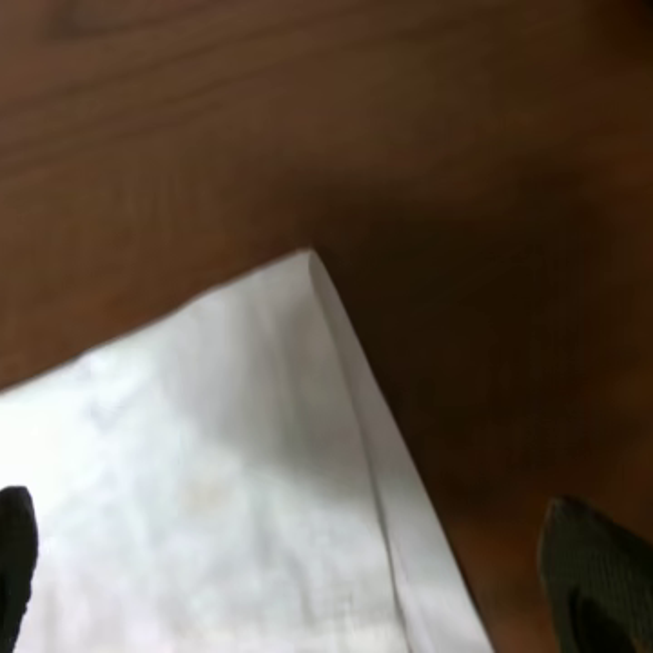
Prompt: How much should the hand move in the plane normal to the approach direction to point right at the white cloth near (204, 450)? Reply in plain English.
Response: It's 2.6 cm to the left and 4.0 cm down in the gripper's frame.

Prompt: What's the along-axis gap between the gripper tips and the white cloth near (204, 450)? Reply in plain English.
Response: Around 7.7 cm forward.

